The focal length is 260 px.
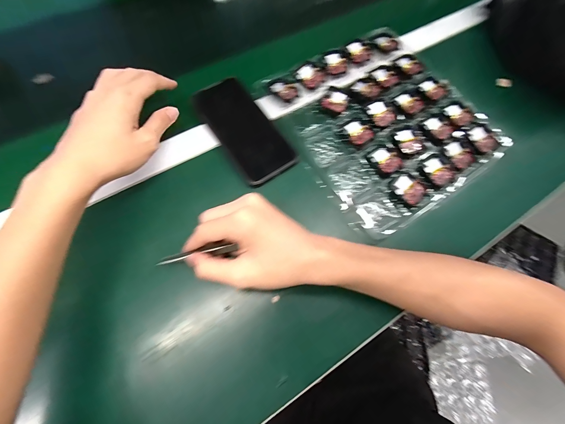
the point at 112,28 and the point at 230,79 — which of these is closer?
the point at 230,79

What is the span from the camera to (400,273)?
0.26 metres

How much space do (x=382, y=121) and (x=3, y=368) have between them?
46.3cm

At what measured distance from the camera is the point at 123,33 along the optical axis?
2.385 feet

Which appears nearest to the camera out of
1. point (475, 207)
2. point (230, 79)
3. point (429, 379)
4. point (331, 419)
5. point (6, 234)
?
point (6, 234)

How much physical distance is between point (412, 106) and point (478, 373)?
99.5 centimetres

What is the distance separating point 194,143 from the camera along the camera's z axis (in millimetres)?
339

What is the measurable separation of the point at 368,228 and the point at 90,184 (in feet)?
0.97

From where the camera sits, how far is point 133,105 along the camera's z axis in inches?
10.74

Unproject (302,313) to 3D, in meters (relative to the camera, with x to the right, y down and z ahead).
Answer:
(0.024, 0.120, 0.307)

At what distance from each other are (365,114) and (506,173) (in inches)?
14.36

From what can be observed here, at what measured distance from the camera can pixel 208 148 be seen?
0.34 m

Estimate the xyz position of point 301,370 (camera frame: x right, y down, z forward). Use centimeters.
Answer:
(2.1, 17.6, 28.8)

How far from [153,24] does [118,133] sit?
2.227 feet

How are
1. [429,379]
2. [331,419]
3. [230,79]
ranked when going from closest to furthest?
[230,79]
[331,419]
[429,379]

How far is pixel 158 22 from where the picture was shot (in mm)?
733

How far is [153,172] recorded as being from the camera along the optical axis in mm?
319

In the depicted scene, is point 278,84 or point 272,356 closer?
point 272,356

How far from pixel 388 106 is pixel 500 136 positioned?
0.531 feet

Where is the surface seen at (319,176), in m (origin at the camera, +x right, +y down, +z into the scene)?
(0.049, -0.047, 0.343)

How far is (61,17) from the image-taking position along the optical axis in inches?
26.72

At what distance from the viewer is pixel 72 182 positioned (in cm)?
23.4

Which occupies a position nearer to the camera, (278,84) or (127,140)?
(127,140)
